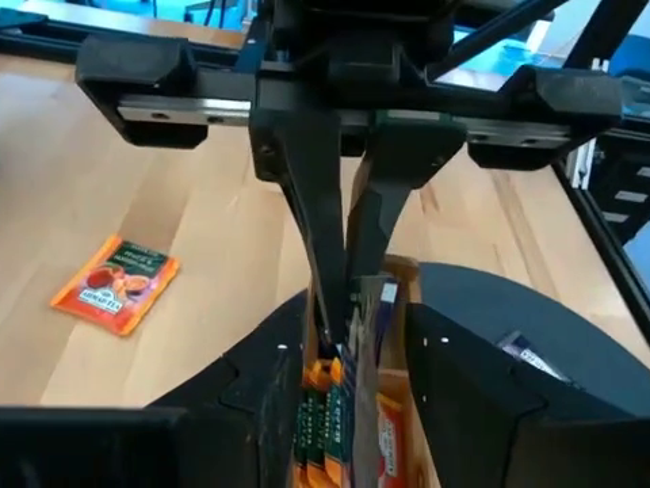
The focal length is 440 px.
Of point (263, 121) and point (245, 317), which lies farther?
point (245, 317)

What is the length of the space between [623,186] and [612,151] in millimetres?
65

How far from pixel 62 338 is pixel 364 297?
0.833ft

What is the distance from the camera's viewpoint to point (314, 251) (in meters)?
0.150

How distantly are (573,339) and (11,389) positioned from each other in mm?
421

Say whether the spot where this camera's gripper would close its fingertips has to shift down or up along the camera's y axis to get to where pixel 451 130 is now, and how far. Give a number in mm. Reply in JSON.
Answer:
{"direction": "up", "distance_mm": 58}

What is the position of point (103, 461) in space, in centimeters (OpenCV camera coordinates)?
(-1.8, 1.8, 3.5)

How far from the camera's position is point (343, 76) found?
14.6 centimetres

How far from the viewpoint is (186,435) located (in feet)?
0.117

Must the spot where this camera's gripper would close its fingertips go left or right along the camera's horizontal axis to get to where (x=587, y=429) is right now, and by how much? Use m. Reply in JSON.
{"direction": "right", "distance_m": 0.021}

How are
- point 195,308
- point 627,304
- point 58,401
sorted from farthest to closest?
point 627,304 > point 195,308 > point 58,401

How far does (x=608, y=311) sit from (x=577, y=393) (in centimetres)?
41.1

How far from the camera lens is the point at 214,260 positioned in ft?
1.206

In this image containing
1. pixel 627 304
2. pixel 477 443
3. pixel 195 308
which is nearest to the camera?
pixel 477 443

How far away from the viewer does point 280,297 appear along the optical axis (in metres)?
0.355

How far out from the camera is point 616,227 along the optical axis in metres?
0.695

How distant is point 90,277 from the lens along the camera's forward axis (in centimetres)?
33.3

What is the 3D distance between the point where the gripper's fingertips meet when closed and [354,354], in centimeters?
3.3

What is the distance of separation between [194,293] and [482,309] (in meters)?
0.241

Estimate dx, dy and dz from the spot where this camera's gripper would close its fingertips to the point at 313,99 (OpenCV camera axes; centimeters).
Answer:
(-1.1, -7.0, 4.2)

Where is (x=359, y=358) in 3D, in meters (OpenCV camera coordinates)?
(0.011, 0.035, 0.136)

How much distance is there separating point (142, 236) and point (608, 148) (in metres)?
0.606

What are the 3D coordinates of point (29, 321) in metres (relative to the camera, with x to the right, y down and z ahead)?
(-0.210, 0.055, 0.302)

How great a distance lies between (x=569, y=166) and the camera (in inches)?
21.40

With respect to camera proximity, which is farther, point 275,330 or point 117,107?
point 117,107

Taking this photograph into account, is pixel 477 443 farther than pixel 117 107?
No

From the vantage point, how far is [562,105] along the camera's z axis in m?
0.150
